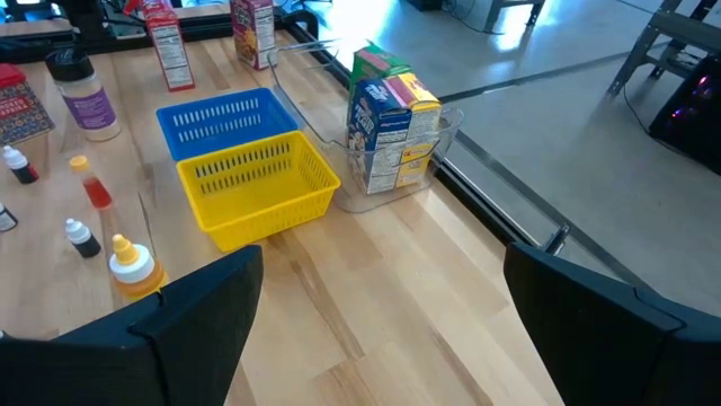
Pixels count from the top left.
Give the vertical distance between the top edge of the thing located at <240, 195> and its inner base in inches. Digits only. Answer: 2.2
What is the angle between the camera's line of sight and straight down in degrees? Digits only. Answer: 44
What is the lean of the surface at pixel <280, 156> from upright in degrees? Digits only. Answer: 7
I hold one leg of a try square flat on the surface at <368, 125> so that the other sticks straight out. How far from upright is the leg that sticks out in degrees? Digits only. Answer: 86
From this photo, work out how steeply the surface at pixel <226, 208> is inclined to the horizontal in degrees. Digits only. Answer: 3
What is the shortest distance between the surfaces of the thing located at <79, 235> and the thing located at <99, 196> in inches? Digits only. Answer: 2.3
